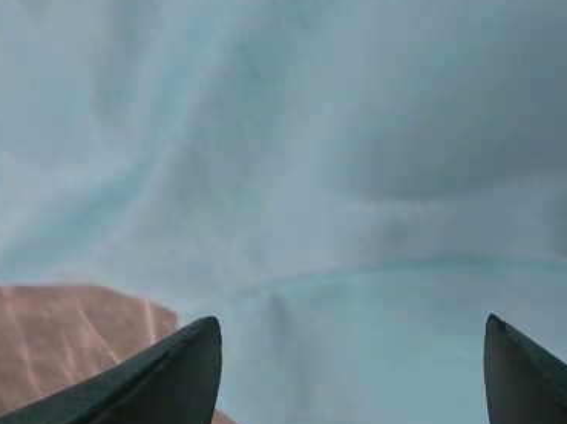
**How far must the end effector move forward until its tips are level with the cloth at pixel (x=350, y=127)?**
5.6 cm.

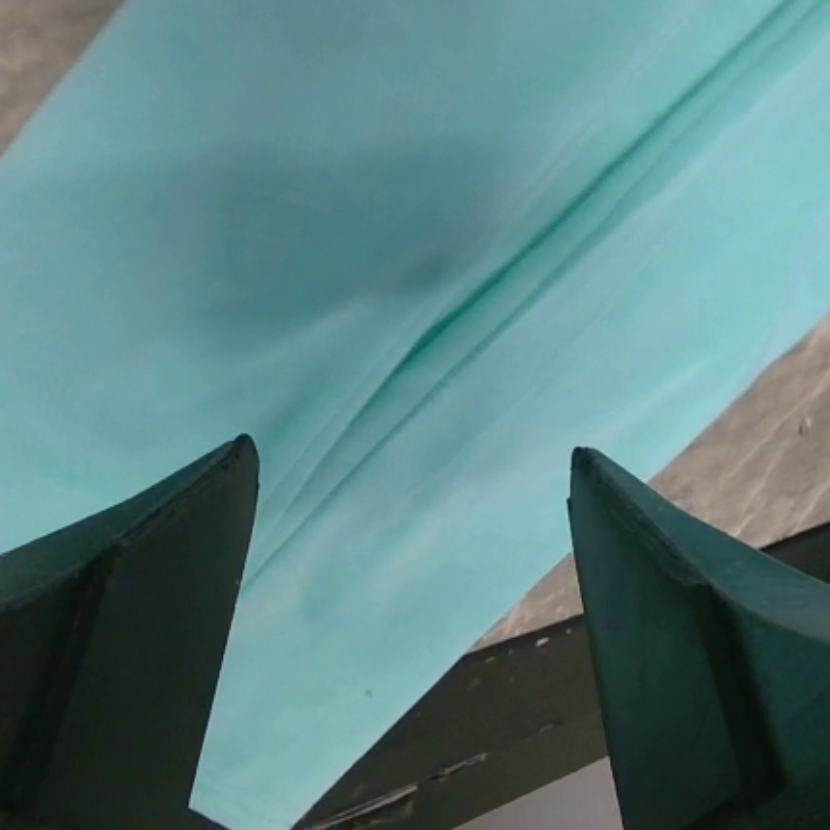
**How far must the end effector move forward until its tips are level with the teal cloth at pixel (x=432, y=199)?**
8.0 cm.

